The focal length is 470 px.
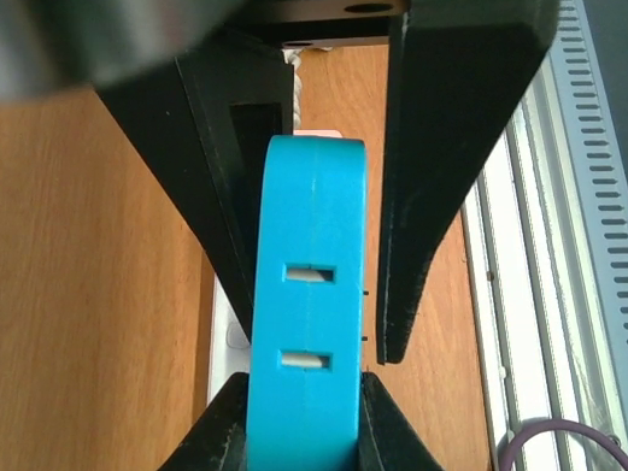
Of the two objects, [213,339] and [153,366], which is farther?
[153,366]

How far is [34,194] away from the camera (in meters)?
0.35

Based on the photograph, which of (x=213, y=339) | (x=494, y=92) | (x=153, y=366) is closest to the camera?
(x=494, y=92)

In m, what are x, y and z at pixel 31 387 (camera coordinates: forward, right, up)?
(0.308, -0.189, -0.102)

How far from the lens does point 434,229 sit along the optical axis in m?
0.08

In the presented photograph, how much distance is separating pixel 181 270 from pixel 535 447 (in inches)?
10.52

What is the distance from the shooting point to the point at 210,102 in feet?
0.27

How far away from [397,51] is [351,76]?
34.3 cm

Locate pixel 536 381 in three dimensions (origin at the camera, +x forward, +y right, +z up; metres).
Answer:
(0.326, 0.152, -0.100)

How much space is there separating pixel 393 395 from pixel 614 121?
28.3cm

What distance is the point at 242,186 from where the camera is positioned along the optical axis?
3.74 inches

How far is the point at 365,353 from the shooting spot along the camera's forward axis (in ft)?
1.07

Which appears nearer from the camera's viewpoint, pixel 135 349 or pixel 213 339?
pixel 213 339

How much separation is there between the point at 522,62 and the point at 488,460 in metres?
0.32

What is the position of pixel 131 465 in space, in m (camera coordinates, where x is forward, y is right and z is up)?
(0.298, -0.117, -0.148)

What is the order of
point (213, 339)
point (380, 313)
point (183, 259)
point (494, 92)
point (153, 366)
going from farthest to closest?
point (183, 259)
point (153, 366)
point (213, 339)
point (380, 313)
point (494, 92)

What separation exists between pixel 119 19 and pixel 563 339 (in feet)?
1.20

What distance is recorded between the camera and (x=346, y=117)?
1.247 ft

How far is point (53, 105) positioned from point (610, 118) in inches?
17.72

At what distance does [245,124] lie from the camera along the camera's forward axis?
11.8 cm

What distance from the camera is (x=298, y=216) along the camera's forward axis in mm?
73

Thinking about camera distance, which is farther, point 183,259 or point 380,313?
point 183,259

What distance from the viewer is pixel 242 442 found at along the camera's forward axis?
70mm
